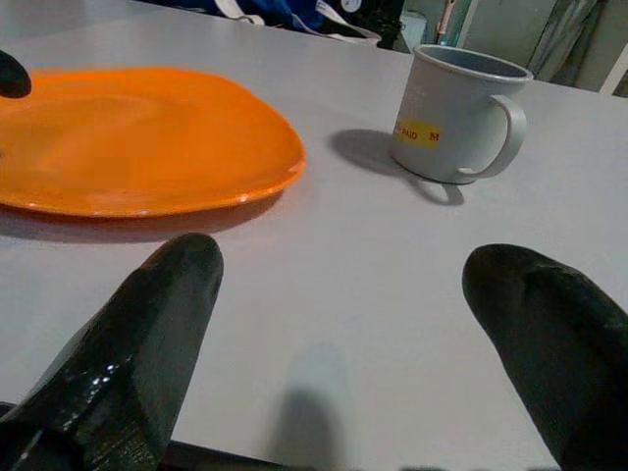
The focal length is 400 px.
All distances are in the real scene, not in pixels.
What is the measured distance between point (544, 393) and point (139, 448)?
72 millimetres

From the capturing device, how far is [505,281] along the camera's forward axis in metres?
0.09

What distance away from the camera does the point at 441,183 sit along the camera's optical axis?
0.903ft

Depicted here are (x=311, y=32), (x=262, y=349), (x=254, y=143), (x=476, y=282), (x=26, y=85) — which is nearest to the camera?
(x=476, y=282)

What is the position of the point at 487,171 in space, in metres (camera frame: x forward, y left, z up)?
(0.244, -0.106, 0.037)

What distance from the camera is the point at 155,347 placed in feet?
0.21

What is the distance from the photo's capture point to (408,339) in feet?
0.51

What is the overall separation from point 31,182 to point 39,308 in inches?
3.49

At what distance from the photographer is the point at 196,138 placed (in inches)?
10.52

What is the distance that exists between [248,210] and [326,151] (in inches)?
4.00

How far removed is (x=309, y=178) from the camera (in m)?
0.25

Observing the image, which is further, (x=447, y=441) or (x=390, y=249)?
(x=390, y=249)

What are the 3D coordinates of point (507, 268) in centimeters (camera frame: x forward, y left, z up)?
(8.6, -4.2, -0.8)

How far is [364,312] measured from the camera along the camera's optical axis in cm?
16.2

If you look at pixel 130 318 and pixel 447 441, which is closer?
pixel 130 318

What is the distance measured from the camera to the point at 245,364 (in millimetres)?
133

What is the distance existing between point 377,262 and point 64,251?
0.448ft

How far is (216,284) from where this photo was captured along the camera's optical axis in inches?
3.87

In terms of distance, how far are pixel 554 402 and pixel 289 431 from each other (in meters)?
0.07

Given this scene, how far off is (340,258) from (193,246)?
0.11 m

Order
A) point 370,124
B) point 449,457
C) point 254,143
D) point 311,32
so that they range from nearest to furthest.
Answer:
point 449,457 < point 254,143 < point 370,124 < point 311,32

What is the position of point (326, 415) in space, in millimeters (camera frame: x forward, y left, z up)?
(124, -4, -58)
